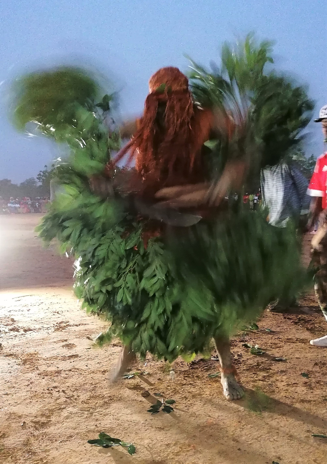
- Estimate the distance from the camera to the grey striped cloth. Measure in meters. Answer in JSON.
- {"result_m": 3.79}
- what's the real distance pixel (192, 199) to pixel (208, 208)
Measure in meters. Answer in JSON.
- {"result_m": 0.13}
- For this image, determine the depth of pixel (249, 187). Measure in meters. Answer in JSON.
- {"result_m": 3.55}
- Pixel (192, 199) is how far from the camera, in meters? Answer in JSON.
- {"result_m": 3.55}
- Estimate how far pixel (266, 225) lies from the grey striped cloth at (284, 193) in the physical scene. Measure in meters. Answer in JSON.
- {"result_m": 0.32}
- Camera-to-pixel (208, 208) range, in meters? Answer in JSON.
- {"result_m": 3.57}
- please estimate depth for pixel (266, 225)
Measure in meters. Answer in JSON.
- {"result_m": 3.65}
